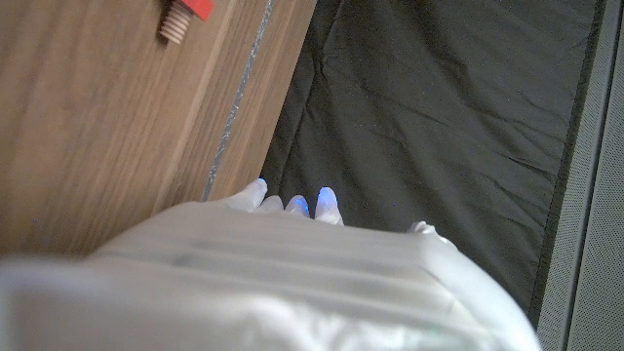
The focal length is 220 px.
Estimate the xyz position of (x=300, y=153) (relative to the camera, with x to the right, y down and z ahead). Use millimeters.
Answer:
(-38, -69, 543)

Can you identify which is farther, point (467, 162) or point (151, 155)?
point (467, 162)

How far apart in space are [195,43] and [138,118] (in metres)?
0.072

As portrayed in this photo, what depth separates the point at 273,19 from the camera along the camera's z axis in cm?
31.4

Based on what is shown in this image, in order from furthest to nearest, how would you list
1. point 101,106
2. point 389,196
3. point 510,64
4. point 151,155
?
point 510,64 > point 389,196 > point 151,155 > point 101,106

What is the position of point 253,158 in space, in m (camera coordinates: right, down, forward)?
(-0.124, -0.046, 0.436)

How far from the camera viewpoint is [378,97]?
1.905ft

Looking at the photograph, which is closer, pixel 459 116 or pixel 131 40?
pixel 131 40

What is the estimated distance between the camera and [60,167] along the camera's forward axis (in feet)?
0.342

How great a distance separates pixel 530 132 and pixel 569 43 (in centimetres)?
30.1

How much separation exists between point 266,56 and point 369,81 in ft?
1.119

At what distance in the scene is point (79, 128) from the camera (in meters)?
0.107

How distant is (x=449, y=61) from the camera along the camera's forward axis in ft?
2.022

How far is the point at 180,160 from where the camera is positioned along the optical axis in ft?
0.644

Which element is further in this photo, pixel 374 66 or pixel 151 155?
pixel 374 66

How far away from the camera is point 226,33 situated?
0.207 m

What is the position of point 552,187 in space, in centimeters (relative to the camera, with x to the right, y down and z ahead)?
(67.8, 1.2, 62.2)

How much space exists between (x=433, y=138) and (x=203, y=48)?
0.581 metres

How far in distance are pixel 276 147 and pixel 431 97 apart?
44.4 centimetres

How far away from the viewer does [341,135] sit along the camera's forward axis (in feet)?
1.835

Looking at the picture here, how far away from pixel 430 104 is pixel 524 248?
44.4 centimetres

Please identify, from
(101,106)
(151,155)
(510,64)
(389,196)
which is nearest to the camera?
(101,106)

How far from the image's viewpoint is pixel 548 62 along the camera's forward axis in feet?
2.134
